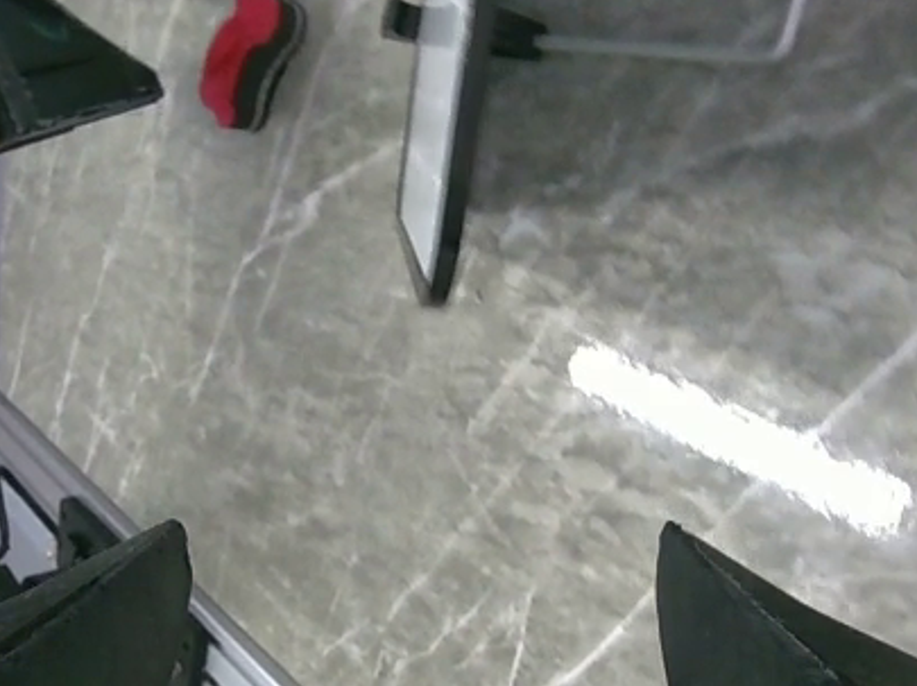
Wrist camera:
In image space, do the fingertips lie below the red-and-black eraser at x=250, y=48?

yes

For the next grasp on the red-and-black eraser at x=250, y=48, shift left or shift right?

left

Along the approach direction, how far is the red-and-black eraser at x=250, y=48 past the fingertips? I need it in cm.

34.2 cm

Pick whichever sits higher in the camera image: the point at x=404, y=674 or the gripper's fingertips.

the gripper's fingertips

